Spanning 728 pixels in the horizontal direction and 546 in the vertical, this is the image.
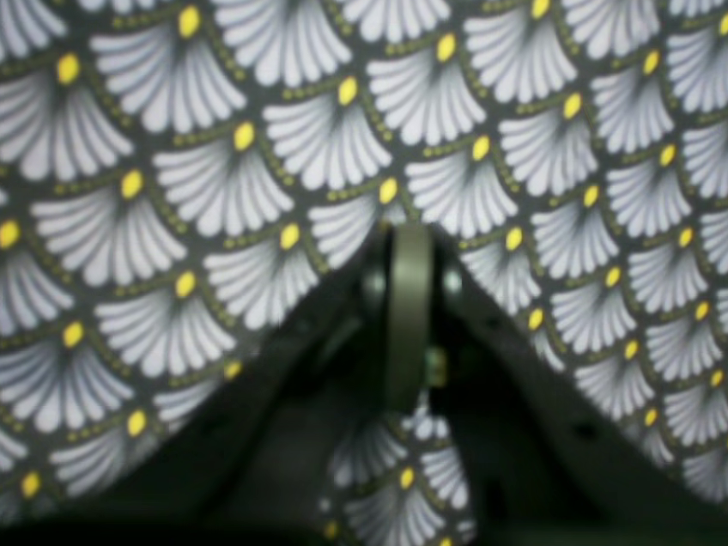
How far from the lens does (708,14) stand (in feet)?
0.403

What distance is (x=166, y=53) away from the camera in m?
0.107

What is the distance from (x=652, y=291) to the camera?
13.5cm

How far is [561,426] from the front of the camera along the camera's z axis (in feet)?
0.195

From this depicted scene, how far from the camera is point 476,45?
116 millimetres

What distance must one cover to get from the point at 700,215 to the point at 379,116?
0.333 ft

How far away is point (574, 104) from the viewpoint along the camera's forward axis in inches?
4.79

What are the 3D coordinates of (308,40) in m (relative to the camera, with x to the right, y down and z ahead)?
(-0.013, -0.054, 0.110)

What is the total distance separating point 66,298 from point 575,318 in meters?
0.132

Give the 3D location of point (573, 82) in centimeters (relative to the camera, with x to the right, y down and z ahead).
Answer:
(5.6, -5.0, 12.1)

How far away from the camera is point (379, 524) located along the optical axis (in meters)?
0.131

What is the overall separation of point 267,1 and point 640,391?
15.0 cm

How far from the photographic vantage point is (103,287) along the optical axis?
11.2cm

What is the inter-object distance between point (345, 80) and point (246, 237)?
44 millimetres

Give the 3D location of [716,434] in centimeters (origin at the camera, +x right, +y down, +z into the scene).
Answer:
(12.0, 5.5, 14.8)

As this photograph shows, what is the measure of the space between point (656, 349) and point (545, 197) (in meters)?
0.063

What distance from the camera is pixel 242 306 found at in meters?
0.118
